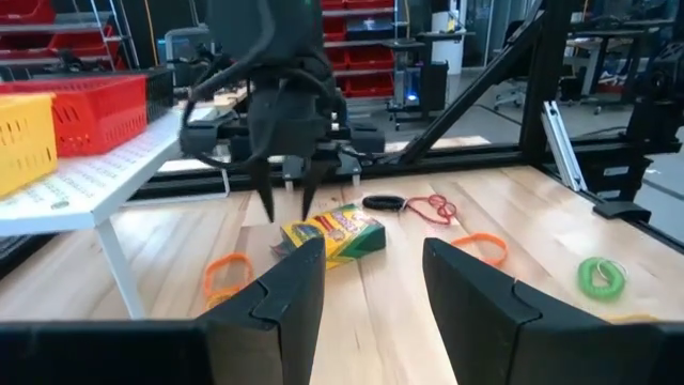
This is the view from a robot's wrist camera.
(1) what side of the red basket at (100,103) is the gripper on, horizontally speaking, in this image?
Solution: Right.
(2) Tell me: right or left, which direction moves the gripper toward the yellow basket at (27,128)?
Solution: Left.
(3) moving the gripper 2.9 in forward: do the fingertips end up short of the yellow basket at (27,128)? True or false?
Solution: True.
